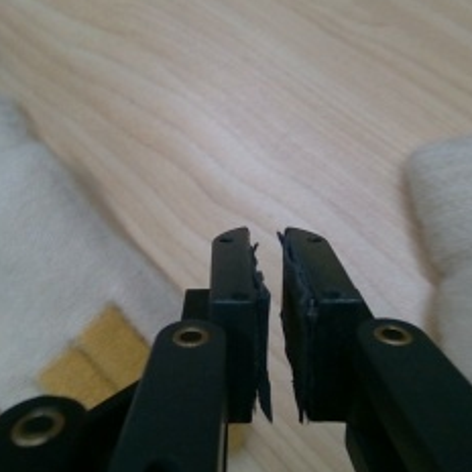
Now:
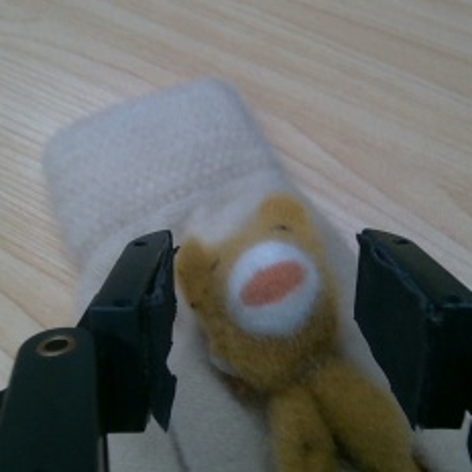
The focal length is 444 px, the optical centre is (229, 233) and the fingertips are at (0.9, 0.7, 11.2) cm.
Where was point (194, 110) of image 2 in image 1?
out of view
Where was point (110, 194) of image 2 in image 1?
out of view
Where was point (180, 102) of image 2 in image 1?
out of view
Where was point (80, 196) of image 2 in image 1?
[459, 209]
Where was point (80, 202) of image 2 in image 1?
[459, 215]
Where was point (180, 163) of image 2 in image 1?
out of view
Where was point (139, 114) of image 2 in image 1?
out of view
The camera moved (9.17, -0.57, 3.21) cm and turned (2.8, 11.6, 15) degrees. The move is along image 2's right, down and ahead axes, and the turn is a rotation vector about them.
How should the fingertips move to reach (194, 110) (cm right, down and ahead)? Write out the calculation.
Match in image 1: out of view, so can't triangulate
Depth ≈ 15.8 cm
Right of the camera = (x - centre x) * depth / focal length = (194 - 229) * 15.8 / 444 = -1.2 cm
Down from the camera = (y - centre y) * depth / focal length = (110 - 233) * 15.8 / 444 = -4.4 cm
Offset = (right, down, depth) - fingertips = (-1.2, -4.4, 15.8) - (0.9, 0.7, 11.2) = (-2.1, -5.1, 4.6) cm
Would the fingertips close on that exact spot? no
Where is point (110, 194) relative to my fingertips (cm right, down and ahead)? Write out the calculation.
Match in image 1: out of view, so can't triangulate
Depth ≈ 14.6 cm
Right of the camera = (x - centre x) * depth / focal length = (110 - 229) * 14.6 / 444 = -3.9 cm
Down from the camera = (y - centre y) * depth / focal length = (194 - 233) * 14.6 / 444 = -1.3 cm
Offset = (right, down, depth) - fingertips = (-3.9, -1.3, 14.6) - (0.9, 0.7, 11.2) = (-4.8, -2.0, 3.4) cm
Would the fingertips close on that exact spot? no
